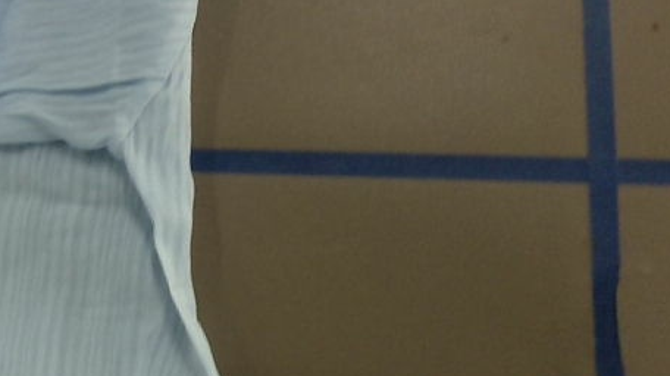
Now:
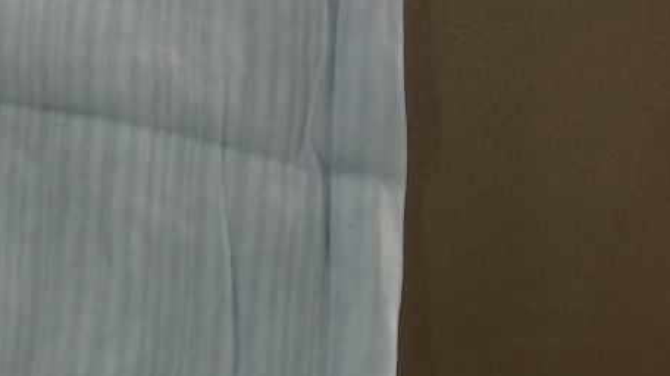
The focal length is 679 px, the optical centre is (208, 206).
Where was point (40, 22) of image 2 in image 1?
out of view
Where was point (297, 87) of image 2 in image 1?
out of view
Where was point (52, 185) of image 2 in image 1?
out of view
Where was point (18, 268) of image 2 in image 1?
out of view
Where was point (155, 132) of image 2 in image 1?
out of view
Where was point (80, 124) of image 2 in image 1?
out of view
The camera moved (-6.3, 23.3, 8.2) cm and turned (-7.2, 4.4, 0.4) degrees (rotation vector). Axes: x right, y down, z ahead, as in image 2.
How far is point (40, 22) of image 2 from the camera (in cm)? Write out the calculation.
Same point in image 1: out of view, so can't triangulate
Depth ≈ 16.7 cm
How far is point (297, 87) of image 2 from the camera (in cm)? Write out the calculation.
Same point in image 1: out of view, so can't triangulate
Depth ≈ 16.5 cm
